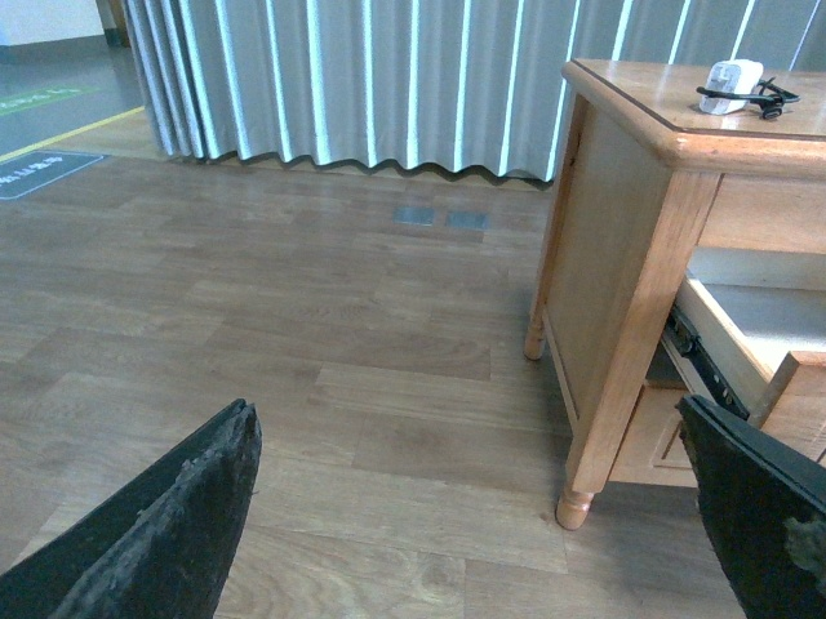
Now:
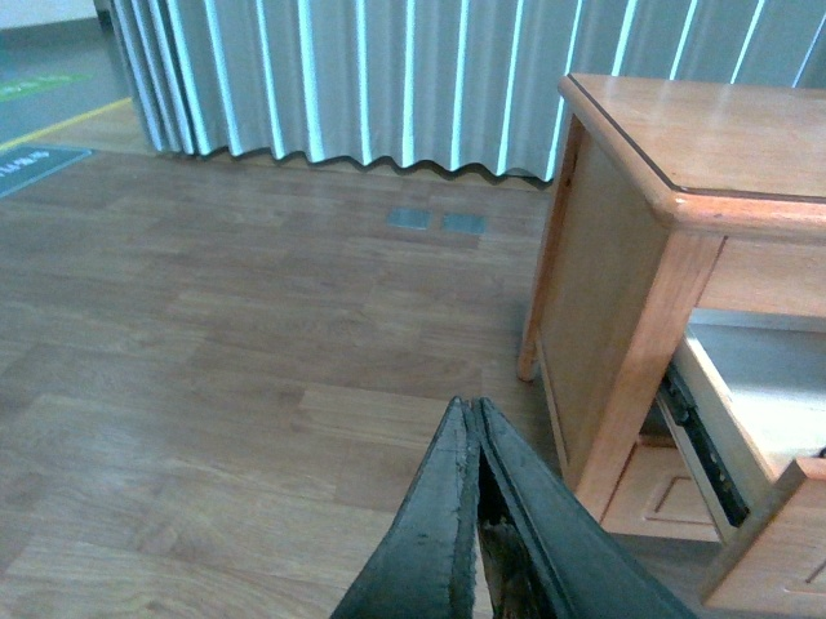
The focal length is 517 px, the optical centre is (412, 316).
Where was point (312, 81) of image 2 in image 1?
[320, 86]
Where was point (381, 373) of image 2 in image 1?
[393, 353]
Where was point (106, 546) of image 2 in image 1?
hidden
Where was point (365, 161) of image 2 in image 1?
[371, 164]
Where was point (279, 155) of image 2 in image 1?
[287, 158]
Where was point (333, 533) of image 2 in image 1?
[353, 494]
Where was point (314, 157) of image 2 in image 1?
[321, 160]
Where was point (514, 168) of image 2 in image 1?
[515, 169]
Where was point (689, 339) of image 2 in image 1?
[691, 280]
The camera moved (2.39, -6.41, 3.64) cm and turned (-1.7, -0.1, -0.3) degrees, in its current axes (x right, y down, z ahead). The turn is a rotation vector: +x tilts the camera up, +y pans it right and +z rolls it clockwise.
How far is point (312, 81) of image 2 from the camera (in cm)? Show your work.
Same point in image 1: (320, 86)
Lens distortion: small
Corrected for the turn = (320, 86) rotated by (1.7, 0.1, 0.3) degrees = (321, 67)
Disparity in y = 67 - 81 = -14 px
Pixels from centre = 67 - 316 = -249 px
Depth = (focal length · move down - pixels from centre · move ahead) / disparity = (517 · (-6.41) - (-249) · 3.64) / (-14) = (-3313.97 - (-906.36)) / (-14) = -2407.61 / (-14) = 172.0 cm
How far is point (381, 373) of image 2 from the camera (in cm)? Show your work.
Same point in image 1: (393, 353)
Lens distortion: small
Corrected for the turn = (393, 353) rotated by (1.7, 0.1, 0.3) degrees = (394, 338)
Disparity in y = 338 - 373 = -35 px
Pixels from centre = 338 - 316 = 22 px
Depth = (focal length · move down - pixels from centre · move ahead) / disparity = (517 · (-6.41) - 22 · 3.64) / (-35) = (-3313.97 - 80.08) / (-35) = -3394.05 / (-35) = 97.0 cm
